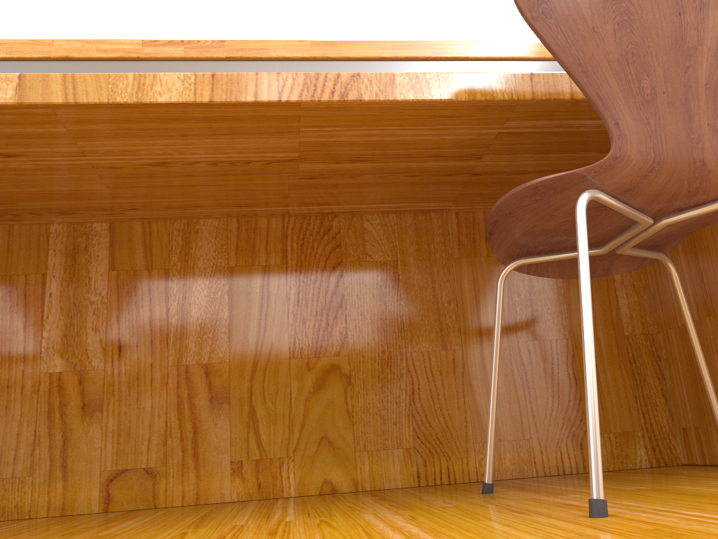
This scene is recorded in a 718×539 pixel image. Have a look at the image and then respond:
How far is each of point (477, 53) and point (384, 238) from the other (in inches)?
21.9

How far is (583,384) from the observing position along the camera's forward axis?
128 centimetres

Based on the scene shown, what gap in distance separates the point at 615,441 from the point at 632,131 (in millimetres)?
735

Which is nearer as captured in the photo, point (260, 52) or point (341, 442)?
point (341, 442)

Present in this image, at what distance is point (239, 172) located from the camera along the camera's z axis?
1.09 meters

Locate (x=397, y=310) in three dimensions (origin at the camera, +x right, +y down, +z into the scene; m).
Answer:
(0.08, 0.08, 1.28)

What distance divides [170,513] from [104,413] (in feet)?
0.87

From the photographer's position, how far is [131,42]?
1.43m

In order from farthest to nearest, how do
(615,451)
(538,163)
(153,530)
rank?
(615,451), (538,163), (153,530)

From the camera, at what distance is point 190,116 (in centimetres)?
90

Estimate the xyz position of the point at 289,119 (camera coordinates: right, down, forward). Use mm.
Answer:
(-103, -224, 930)

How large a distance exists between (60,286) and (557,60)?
39.1 inches

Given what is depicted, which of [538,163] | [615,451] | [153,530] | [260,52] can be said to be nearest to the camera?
[153,530]

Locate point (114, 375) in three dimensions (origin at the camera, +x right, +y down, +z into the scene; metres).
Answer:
(-0.47, 0.20, 1.19)

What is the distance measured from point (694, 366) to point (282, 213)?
87cm

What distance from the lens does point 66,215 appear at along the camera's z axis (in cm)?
122

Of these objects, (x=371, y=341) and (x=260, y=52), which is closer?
(x=371, y=341)

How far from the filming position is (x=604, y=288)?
4.40 feet

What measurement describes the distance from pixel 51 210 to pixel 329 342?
59cm

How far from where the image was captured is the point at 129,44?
143 cm

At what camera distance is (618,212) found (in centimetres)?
82

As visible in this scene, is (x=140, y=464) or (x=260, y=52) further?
(x=260, y=52)

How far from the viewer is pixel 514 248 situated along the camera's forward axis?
985 mm
